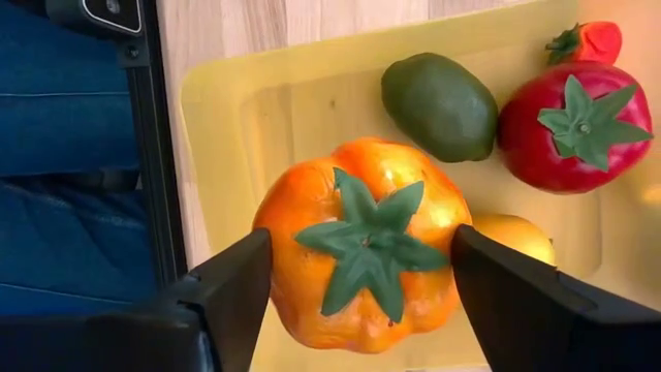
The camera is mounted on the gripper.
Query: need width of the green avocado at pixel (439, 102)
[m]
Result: 0.046 m.
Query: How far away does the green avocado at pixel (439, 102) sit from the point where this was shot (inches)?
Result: 7.1 in.
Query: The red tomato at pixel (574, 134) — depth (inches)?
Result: 6.3 in.
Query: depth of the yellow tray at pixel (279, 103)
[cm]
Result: 23.7 cm.
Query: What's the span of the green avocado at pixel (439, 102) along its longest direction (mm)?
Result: 75 mm.
